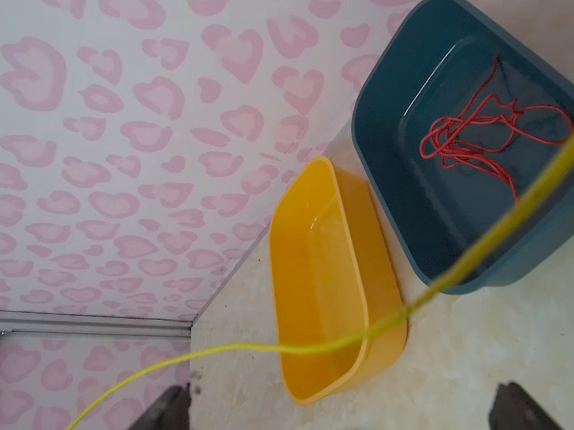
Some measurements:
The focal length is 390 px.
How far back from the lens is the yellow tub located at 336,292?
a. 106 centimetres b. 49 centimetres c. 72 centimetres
b. 49 centimetres

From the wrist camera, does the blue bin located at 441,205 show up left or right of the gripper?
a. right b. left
a. right

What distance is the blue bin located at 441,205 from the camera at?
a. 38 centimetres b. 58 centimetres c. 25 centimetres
a. 38 centimetres

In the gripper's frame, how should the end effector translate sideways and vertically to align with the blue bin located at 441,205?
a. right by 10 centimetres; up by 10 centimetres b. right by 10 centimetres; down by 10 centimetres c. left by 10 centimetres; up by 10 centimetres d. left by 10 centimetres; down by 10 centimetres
b. right by 10 centimetres; down by 10 centimetres

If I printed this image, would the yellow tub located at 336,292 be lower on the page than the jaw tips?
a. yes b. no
b. no

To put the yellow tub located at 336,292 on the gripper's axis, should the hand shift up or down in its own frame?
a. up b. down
b. down

